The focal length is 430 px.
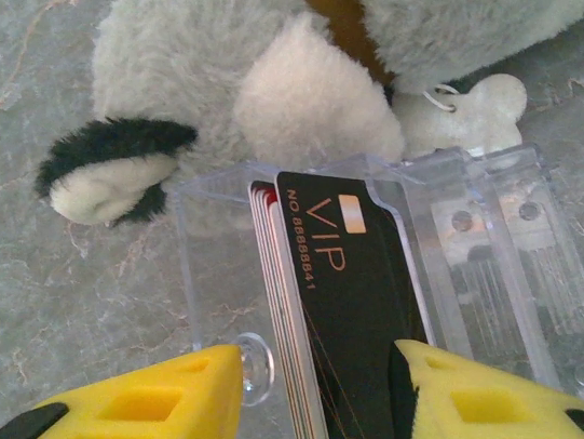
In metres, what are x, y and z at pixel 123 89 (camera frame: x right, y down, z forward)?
(-0.049, -0.038, 0.123)

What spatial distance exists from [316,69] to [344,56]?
0.039ft

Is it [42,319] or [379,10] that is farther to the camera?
[42,319]

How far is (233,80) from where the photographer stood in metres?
0.116

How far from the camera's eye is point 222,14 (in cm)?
11.3

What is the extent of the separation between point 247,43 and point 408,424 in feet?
0.321

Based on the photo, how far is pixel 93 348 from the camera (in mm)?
249

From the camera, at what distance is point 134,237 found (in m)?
0.246

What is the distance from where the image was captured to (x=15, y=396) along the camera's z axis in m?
0.271

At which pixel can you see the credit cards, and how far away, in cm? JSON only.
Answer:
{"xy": [344, 314], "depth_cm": 9.9}

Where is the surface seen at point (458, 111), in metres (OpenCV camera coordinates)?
(0.064, -0.042, 0.161)

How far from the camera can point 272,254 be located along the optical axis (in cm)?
9.2

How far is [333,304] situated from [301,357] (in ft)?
0.048

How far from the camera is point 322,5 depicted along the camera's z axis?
118mm

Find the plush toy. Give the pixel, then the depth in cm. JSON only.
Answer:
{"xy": [290, 65], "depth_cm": 11.6}

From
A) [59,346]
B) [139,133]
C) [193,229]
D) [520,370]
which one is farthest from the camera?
[59,346]

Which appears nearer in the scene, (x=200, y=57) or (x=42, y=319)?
(x=200, y=57)

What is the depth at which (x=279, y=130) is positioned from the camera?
120 millimetres

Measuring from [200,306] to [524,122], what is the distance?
0.567 ft
